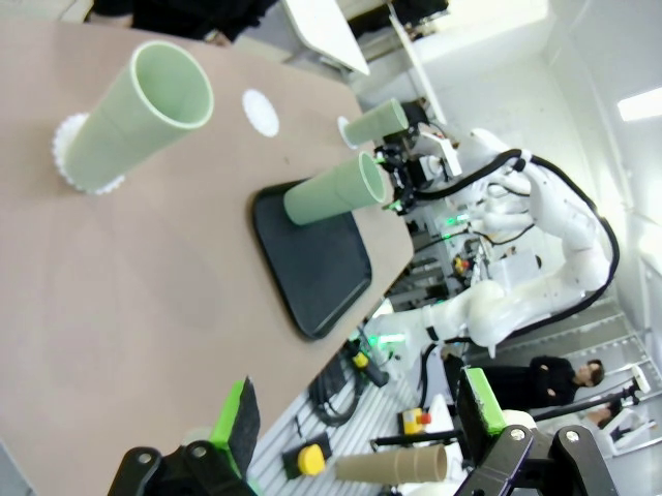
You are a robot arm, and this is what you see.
<question>Is the gap between the camera and the point at x=408, y=351 smaller than 600 millimetres?</question>
<answer>No</answer>
<question>How far from the camera would you say the point at x=313, y=228 is?</question>
<answer>Roughly 710 millimetres</answer>
<question>Depth to the point at x=374, y=234, please.</question>
<answer>Roughly 967 millimetres</answer>
<question>Checking: how far is the point at x=217, y=88 from my camera right now?</question>
<answer>Roughly 571 millimetres</answer>
<question>Now determine: the point at x=74, y=174 or the point at x=298, y=20, which is farther from the camera?</question>
<answer>The point at x=298, y=20</answer>
<question>If you stretched a string from the point at x=298, y=20 straight to the point at x=374, y=234, how long would it be?</question>
<answer>Roughly 677 millimetres</answer>
